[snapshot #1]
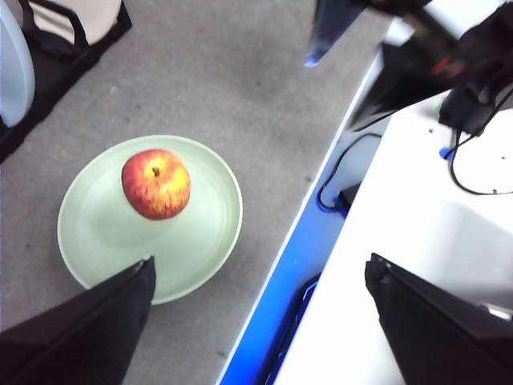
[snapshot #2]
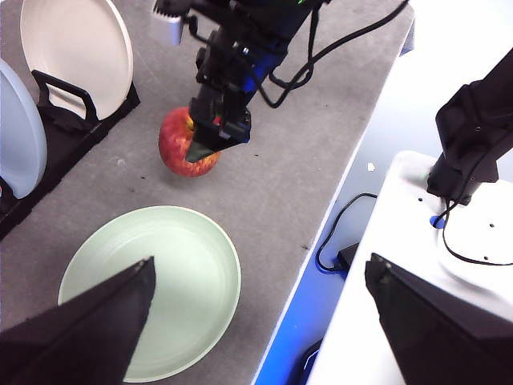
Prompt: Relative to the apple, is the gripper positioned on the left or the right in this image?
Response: right

